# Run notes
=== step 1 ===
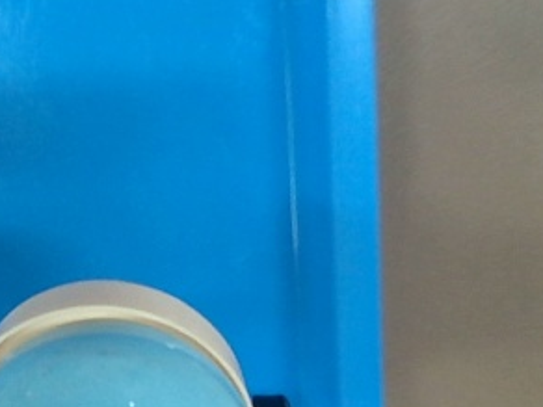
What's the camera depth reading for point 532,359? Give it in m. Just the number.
0.282

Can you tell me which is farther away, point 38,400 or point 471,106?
point 471,106

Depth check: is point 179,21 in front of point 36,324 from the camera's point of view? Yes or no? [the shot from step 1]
no

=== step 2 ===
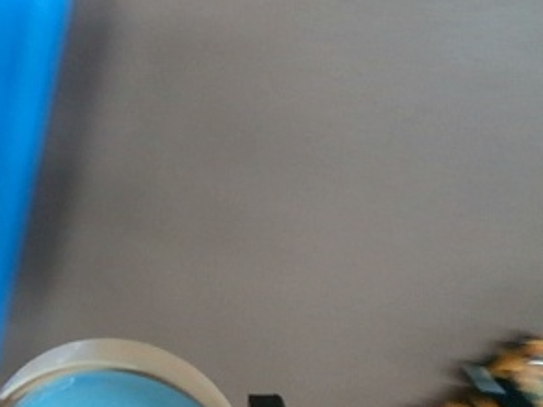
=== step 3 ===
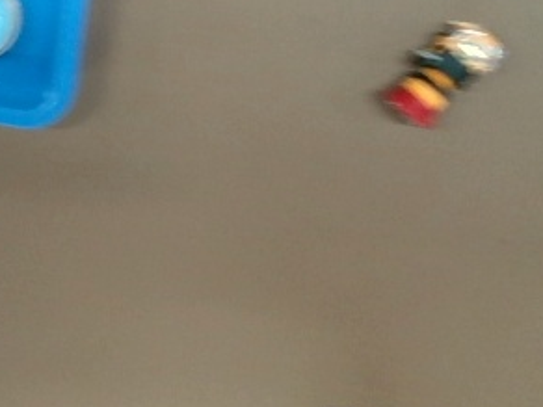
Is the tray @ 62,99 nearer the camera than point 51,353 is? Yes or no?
yes

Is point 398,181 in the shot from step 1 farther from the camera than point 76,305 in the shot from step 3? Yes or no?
no

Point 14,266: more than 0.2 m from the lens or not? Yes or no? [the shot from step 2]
yes

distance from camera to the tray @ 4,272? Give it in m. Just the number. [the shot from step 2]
0.364

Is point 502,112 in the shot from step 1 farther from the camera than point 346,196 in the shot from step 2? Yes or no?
no

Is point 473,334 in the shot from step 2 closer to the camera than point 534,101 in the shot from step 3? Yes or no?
yes

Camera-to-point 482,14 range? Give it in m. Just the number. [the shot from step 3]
0.546

